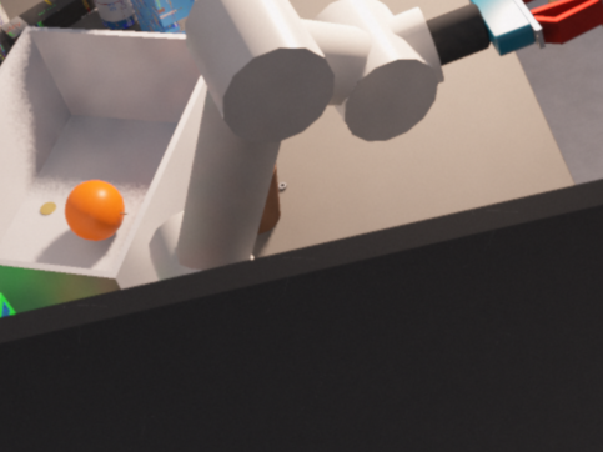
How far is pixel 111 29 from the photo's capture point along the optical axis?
1618mm

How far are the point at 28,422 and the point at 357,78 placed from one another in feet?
1.50

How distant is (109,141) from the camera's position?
144.8cm

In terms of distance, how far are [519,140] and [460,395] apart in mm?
659

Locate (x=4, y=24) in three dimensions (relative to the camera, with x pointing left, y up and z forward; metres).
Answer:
(0.498, 0.339, 1.639)

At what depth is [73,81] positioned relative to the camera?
1436 mm

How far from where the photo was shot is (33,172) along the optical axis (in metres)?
1.42

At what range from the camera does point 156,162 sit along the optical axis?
4.601 ft

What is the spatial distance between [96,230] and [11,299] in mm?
159

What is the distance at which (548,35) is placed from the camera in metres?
0.94

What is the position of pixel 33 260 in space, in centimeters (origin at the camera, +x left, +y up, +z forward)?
(36.5, -4.7, 132.5)

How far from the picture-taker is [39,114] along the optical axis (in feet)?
4.65

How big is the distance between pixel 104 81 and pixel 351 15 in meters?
0.55

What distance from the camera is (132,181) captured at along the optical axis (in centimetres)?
138.7

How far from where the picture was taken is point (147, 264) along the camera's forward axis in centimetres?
113.6

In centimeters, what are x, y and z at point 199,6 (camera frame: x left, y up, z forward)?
(9.3, 20.0, 88.0)
